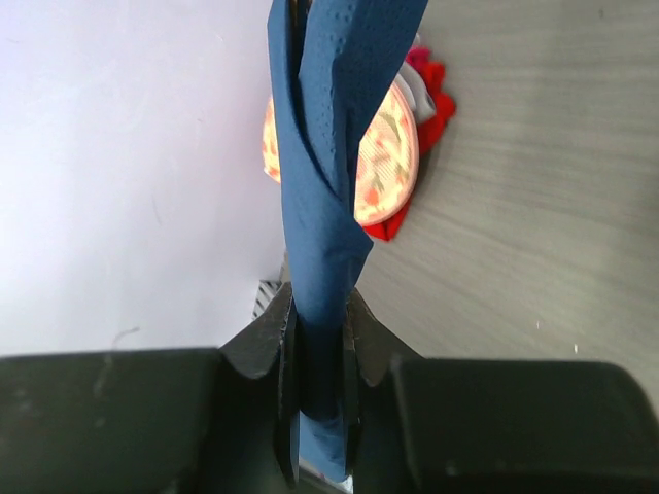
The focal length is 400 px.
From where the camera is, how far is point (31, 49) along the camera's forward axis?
1.686 feet

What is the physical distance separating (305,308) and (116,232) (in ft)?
2.09

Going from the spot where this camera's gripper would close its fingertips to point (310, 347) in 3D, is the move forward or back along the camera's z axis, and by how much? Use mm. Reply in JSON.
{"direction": "back", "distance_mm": 43}

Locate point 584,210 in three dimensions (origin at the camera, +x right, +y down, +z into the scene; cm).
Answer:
(19.8, -2.8, 31.2)

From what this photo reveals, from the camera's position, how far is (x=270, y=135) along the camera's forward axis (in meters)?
0.59

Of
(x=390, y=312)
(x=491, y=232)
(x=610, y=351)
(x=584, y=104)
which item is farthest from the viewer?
(x=390, y=312)

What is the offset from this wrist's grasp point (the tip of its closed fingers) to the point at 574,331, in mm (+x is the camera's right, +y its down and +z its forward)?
(194, 49, 164)

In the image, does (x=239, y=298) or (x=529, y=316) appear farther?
(x=239, y=298)

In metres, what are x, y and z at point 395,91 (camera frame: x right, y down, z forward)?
(0.067, -0.160, 0.415)

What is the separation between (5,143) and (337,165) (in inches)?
25.12

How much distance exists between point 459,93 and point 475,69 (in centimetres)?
2.6

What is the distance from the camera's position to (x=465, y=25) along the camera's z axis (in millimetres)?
418

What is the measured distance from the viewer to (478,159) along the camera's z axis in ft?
1.31

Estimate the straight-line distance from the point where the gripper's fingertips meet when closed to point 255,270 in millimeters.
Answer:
660

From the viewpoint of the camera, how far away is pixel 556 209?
0.33 metres

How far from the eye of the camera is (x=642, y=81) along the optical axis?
0.28m

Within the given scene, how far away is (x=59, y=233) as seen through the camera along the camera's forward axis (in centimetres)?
60.4

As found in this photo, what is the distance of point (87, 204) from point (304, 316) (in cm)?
62.5

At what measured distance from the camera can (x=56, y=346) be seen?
0.66 meters

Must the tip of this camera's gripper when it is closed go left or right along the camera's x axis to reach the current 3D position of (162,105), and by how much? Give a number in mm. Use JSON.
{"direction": "left", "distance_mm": 253}

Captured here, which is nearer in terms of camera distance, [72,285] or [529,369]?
[529,369]

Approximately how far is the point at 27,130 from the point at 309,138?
62.4cm

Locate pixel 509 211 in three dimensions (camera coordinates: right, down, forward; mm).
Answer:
(163, -32, 367)

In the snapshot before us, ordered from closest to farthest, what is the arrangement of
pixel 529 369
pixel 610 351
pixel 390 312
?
pixel 529 369, pixel 610 351, pixel 390 312

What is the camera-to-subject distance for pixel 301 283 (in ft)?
0.34

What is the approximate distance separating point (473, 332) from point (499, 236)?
9.8 cm

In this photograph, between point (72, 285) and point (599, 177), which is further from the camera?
point (72, 285)
